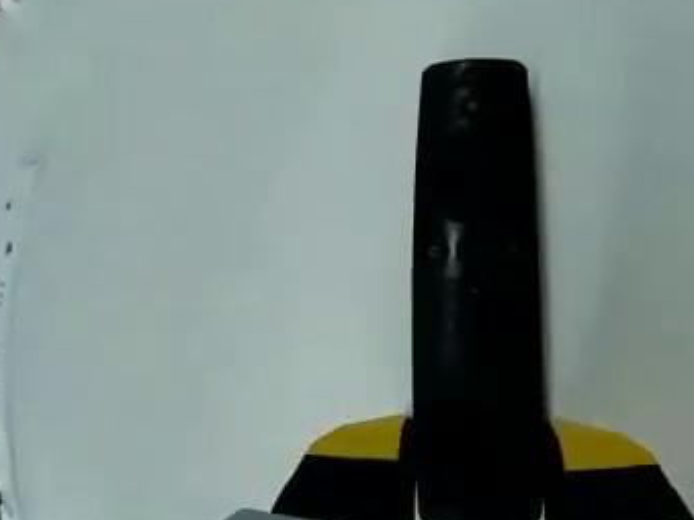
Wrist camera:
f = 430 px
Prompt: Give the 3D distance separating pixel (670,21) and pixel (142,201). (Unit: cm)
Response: Looks like 24.6 cm.

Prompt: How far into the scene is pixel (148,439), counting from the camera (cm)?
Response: Roughly 17.1 cm from the viewpoint.

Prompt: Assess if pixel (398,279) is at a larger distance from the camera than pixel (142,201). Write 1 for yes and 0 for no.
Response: 0

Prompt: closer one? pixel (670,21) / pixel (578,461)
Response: I'd say pixel (578,461).

